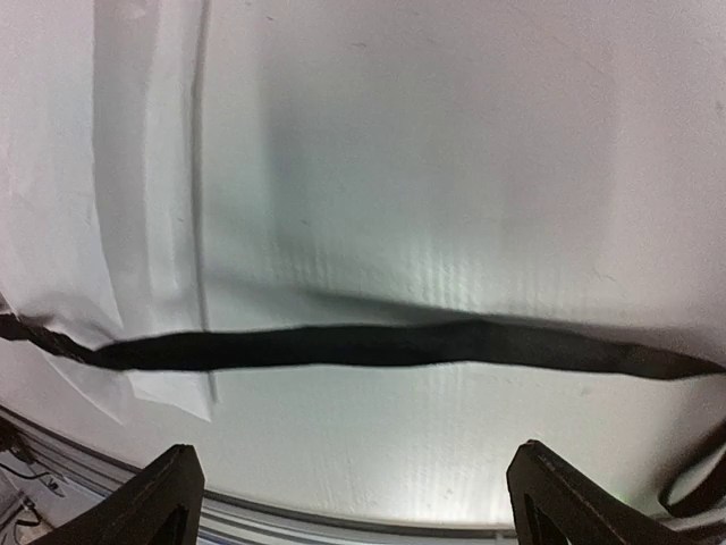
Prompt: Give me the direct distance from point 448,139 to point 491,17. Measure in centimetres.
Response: 5 centimeters

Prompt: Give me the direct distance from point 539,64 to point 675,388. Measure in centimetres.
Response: 18 centimeters

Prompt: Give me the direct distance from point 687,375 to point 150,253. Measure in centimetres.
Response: 30 centimeters

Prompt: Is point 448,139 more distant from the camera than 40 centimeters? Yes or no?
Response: No

